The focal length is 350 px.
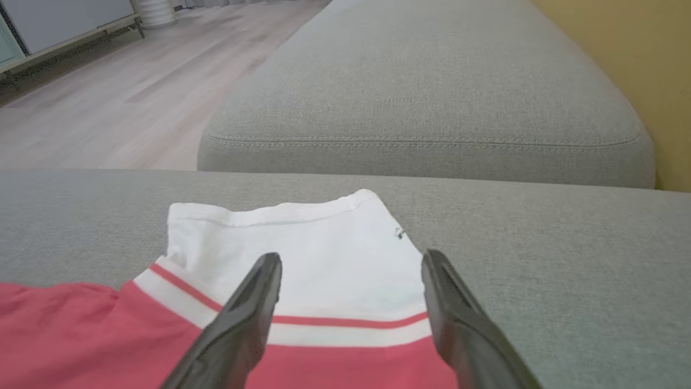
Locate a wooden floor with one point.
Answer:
[106, 93]

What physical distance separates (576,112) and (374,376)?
1.282 feet

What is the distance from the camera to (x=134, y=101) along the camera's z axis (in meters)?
1.600

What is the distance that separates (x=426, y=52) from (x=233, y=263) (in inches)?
17.46

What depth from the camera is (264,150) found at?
17.42 inches

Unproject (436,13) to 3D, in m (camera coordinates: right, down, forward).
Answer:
(0.170, -0.337, 0.690)

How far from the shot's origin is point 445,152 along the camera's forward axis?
39.2cm

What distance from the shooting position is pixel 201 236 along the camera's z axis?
0.186 m

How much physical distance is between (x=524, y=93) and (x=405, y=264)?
1.098 ft

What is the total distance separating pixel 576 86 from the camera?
42.9cm

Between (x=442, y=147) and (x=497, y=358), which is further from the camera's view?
(x=442, y=147)

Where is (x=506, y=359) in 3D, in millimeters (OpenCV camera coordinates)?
(33, 34, 68)

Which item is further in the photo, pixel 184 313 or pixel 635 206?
pixel 635 206

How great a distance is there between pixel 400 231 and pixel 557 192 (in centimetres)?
12.2

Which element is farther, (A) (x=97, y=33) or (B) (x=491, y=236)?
(A) (x=97, y=33)

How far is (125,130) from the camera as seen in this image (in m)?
1.350

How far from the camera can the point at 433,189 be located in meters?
0.245

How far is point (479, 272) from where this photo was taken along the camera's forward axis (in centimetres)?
17.6

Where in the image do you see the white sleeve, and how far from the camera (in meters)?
(289, 242), 0.196 meters
